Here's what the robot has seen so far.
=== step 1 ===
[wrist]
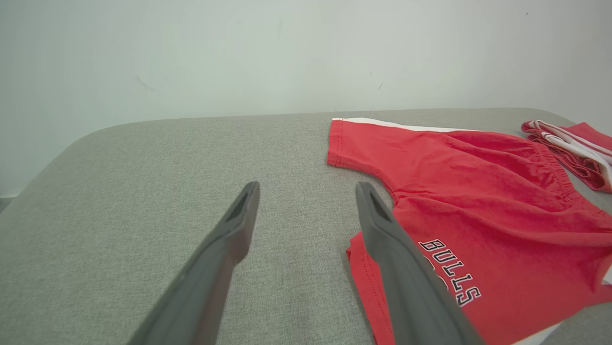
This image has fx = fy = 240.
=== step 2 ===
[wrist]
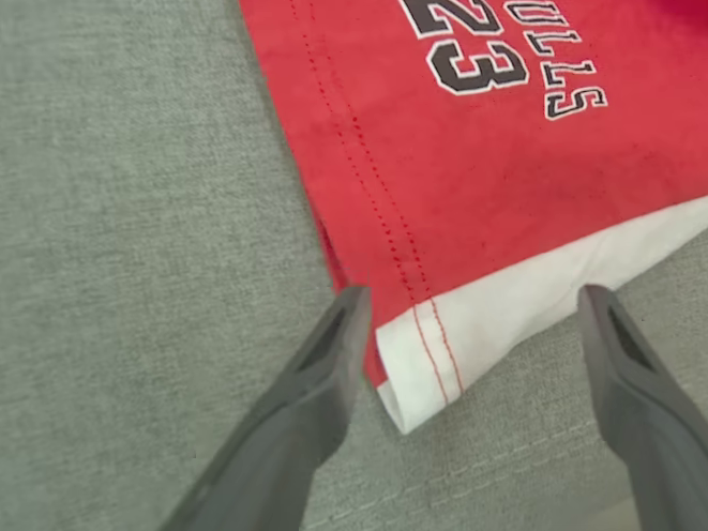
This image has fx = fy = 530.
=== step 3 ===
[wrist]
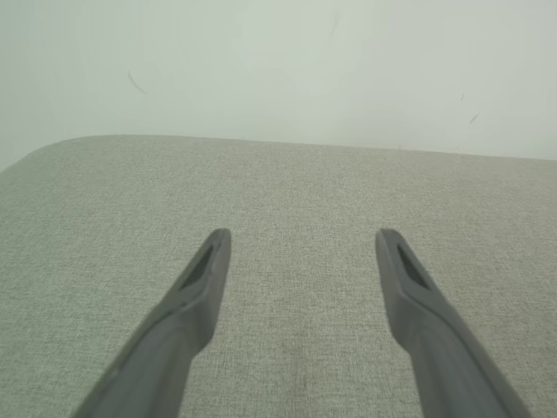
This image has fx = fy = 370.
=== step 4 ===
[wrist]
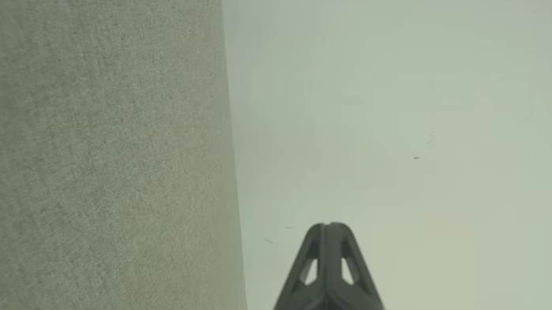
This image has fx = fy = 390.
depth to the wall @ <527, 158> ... 53 cm
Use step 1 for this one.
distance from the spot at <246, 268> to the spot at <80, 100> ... 60 cm
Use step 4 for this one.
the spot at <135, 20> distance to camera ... 18 cm
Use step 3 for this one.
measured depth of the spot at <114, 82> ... 58 cm
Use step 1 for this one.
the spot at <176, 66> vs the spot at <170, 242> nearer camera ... the spot at <170, 242>
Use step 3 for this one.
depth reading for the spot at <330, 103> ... 60 cm
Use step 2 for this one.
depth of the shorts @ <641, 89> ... 16 cm
